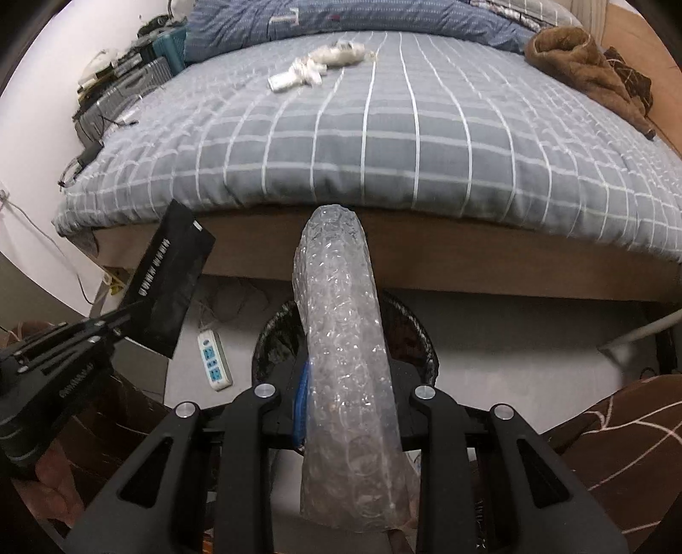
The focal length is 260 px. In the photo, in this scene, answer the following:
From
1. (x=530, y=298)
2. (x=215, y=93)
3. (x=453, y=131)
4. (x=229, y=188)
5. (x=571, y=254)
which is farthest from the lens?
(x=530, y=298)

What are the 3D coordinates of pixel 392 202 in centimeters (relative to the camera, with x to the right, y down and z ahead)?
(4.3, -7.2, 24.1)

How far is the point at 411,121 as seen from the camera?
0.706ft

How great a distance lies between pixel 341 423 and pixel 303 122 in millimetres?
267

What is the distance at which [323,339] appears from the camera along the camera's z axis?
91 millimetres

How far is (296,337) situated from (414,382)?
1.322ft

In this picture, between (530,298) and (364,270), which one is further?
(530,298)

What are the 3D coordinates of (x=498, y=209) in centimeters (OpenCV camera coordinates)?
(15.1, -6.8, 22.5)

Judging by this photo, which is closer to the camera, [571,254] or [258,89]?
[571,254]

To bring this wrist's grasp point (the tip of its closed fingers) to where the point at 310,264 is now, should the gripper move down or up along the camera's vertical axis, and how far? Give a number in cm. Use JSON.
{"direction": "up", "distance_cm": 4.3}

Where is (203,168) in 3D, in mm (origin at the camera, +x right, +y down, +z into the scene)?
(-165, -125, 251)

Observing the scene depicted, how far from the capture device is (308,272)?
115 millimetres

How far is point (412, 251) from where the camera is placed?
1.105ft

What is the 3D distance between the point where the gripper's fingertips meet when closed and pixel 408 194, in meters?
0.16

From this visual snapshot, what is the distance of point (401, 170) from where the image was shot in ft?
0.72

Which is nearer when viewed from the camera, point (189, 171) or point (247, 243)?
point (189, 171)

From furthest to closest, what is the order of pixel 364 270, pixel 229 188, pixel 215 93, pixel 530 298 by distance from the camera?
pixel 530 298 > pixel 215 93 > pixel 229 188 > pixel 364 270

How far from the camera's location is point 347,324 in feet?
0.31

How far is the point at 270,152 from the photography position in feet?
0.77

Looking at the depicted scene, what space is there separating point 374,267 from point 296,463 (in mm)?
502

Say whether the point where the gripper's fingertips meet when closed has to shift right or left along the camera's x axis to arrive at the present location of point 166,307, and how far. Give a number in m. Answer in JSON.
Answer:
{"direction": "left", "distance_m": 0.138}

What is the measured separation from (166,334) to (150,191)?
23.7cm

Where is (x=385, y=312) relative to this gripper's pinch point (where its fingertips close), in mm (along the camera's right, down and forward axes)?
(64, 22, 309)

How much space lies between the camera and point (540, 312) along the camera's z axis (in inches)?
24.21

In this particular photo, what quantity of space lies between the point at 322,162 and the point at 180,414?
0.748 ft

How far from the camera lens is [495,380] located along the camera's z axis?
0.55 meters

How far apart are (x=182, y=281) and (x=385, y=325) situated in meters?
0.35
